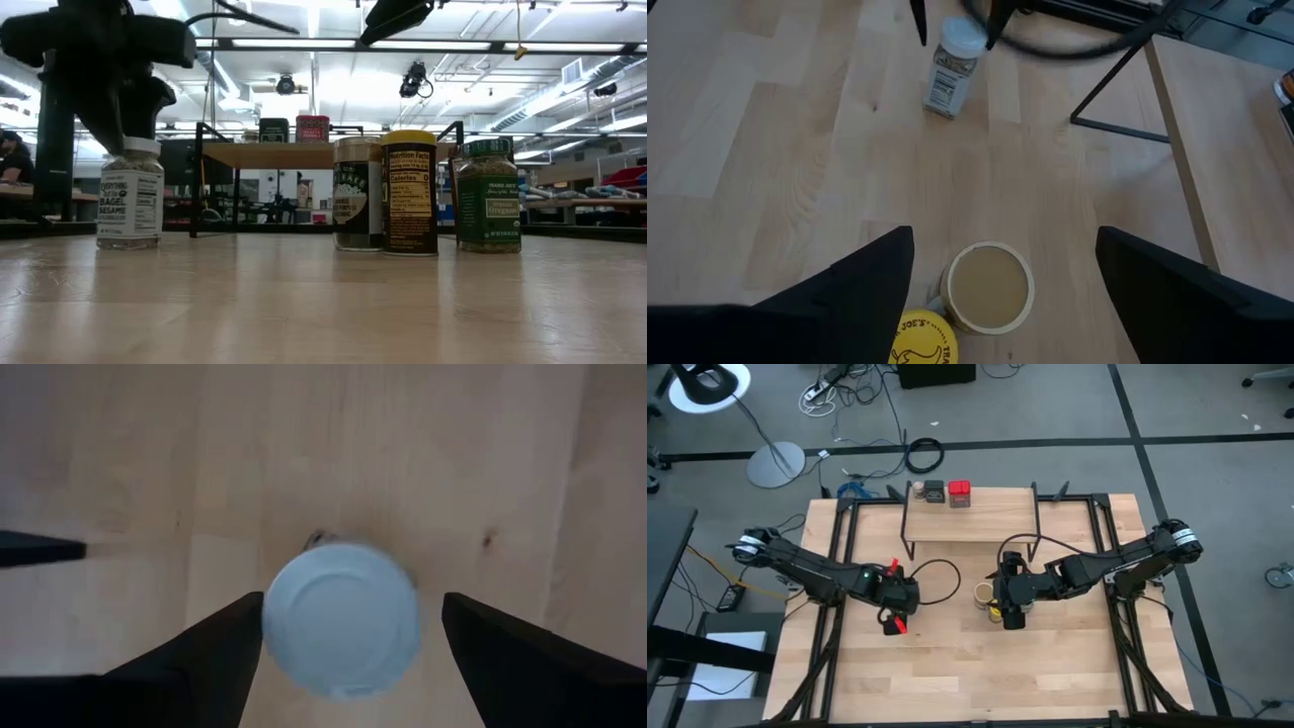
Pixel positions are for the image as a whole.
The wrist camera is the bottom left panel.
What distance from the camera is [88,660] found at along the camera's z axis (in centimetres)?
21.8

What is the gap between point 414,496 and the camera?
190mm

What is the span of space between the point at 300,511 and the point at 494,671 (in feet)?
0.46

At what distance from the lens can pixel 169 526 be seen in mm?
205

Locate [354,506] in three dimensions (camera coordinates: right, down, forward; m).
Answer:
(0.017, -0.025, 0.194)

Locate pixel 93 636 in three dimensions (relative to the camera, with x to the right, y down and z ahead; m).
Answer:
(-0.155, 0.058, 0.216)

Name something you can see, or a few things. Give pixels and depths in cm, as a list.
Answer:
- white-lidded jar (341,620): 9.0 cm

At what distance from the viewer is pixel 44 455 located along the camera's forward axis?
0.21 meters

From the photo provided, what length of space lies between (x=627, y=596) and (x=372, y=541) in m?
0.15

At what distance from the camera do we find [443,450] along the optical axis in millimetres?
187

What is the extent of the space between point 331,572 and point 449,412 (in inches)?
5.67

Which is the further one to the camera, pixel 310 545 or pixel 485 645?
pixel 310 545

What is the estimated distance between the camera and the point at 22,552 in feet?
0.56

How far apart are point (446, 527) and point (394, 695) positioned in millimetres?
107

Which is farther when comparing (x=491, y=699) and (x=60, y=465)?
(x=60, y=465)

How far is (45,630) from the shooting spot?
0.717 feet

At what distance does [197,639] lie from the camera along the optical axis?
0.231 ft
